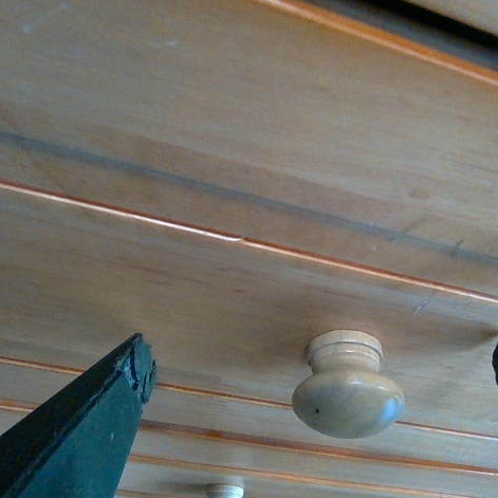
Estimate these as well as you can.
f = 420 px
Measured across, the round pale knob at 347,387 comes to twenty-one millimetres.
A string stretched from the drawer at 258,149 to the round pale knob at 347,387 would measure fifty-three millimetres.
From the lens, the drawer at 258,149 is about sixty-three millimetres away.
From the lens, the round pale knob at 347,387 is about eighty-eight millimetres away.
